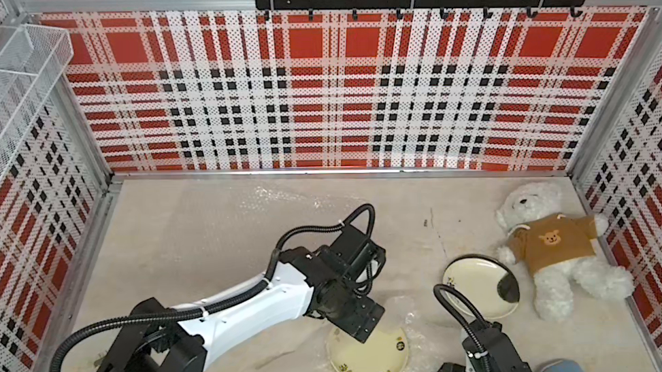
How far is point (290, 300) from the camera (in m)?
0.595
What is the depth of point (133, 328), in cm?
49.8
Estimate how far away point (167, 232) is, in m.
1.127
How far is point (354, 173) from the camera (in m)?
1.326
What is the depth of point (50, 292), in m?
1.050
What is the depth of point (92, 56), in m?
1.021
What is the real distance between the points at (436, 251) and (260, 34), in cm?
58.3
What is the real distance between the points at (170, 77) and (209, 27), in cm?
15.4
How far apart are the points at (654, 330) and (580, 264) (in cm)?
21.1
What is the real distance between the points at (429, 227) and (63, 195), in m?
0.821
